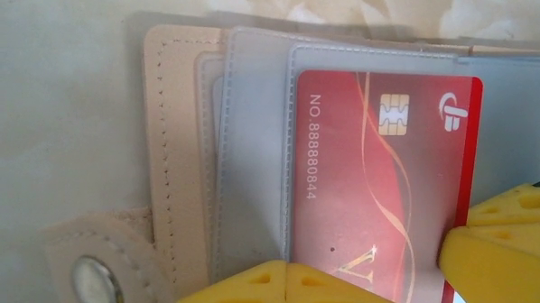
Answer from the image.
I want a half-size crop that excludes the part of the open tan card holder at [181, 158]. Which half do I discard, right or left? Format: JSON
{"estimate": "left"}
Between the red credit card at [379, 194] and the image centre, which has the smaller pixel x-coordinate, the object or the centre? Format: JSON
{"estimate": "the centre"}
